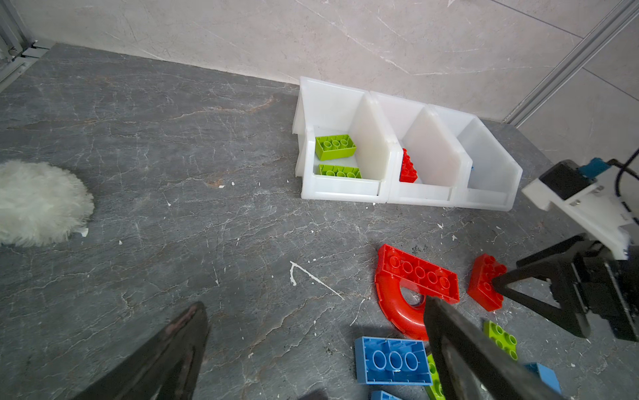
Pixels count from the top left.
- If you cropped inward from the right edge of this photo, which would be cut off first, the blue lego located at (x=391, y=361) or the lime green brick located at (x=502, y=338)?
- The lime green brick.
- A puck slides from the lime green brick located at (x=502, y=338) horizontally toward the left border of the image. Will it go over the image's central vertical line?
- Yes.
